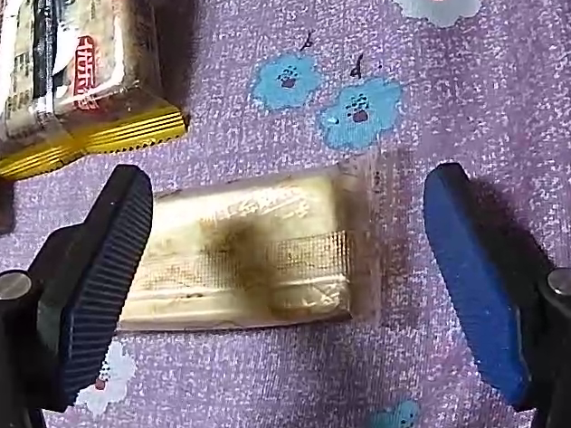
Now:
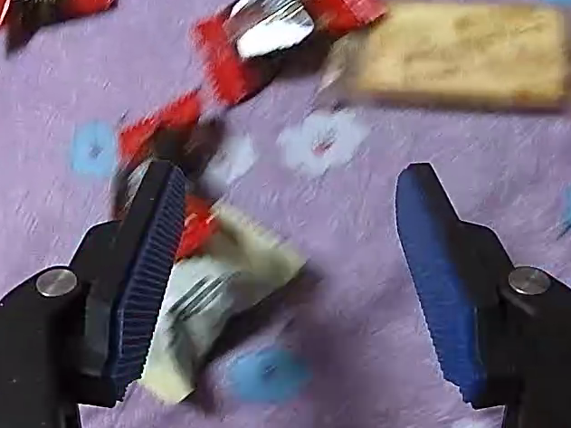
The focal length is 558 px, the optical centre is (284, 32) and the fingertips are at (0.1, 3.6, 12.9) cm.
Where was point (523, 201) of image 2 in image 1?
out of view
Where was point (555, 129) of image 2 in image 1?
[345, 340]
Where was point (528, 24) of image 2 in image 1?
[290, 209]
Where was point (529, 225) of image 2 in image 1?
out of view
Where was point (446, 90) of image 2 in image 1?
[199, 316]
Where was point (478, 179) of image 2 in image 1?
[254, 415]
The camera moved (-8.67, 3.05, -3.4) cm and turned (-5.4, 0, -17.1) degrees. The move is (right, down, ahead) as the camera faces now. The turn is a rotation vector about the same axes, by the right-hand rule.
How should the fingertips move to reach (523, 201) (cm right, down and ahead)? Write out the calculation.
In image 1: out of view, so can't triangulate
Depth ≈ 14.1 cm
Right of the camera ≈ 6.7 cm
Down from the camera ≈ 4.7 cm
Offset = (right, down, depth) − fingertips = (6.7, 4.7, 14.1) − (0.1, 3.6, 12.9) = (6.6, 1.1, 1.2) cm
Between the fingers? no
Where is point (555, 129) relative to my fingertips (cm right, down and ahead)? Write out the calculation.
In image 1: (345, 340)
Lens distortion: too large to triangulate
Depth ≈ 15.1 cm
Right of the camera ≈ 8.1 cm
Down from the camera ≈ 2.9 cm
Offset = (right, down, depth) − fingertips = (8.1, 2.9, 15.1) − (0.1, 3.6, 12.9) = (8.0, -0.7, 2.2) cm
Between the fingers? no
